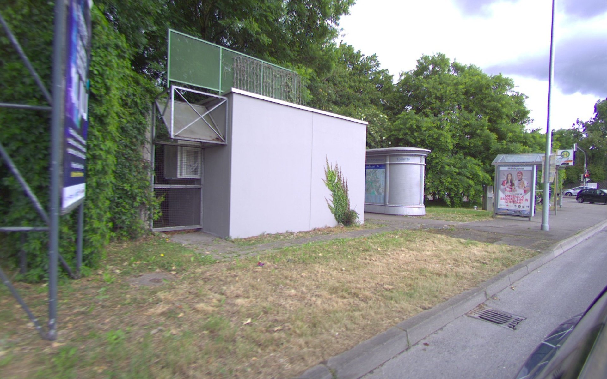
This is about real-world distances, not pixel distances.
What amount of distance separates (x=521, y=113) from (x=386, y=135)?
10353 millimetres

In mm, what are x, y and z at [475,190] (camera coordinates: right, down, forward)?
(10307, 286, 18401)

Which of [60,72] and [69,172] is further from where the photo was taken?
[69,172]

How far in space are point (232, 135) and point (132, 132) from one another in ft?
6.94

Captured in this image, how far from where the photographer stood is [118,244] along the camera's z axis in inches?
245

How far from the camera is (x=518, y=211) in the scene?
12892mm

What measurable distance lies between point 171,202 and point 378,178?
29.5ft

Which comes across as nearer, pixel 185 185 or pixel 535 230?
pixel 185 185

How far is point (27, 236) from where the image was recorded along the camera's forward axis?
13.2 ft

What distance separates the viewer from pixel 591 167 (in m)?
49.6

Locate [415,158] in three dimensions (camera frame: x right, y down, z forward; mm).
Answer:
(5046, -1138, 13670)

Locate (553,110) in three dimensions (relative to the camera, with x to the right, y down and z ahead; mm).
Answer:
(7870, -2269, 9732)

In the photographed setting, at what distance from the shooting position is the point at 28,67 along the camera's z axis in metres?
2.76

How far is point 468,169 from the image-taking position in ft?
62.1

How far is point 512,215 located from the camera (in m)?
13.8

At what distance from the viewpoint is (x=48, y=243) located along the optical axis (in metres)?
4.26

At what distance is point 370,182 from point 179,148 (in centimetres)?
934

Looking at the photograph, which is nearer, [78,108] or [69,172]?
[69,172]

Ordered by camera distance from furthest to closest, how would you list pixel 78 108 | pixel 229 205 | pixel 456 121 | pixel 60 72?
pixel 456 121
pixel 229 205
pixel 78 108
pixel 60 72

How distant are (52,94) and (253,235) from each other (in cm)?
549

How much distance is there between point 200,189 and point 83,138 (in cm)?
470

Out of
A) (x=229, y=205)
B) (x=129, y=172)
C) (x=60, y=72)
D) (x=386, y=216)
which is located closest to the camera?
(x=60, y=72)

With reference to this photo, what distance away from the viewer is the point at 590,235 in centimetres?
984
